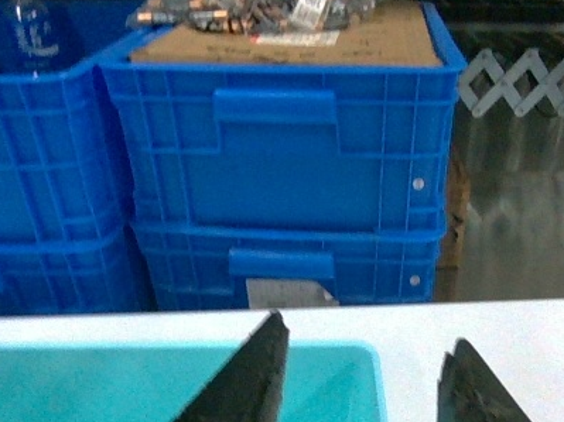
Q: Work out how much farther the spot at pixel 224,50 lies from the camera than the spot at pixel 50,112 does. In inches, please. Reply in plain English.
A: Depth difference is 4.4 inches.
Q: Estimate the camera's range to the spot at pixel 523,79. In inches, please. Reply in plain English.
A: The depth is 53.8 inches.
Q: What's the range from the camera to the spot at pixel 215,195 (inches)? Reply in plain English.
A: It's roughly 21.6 inches from the lens.
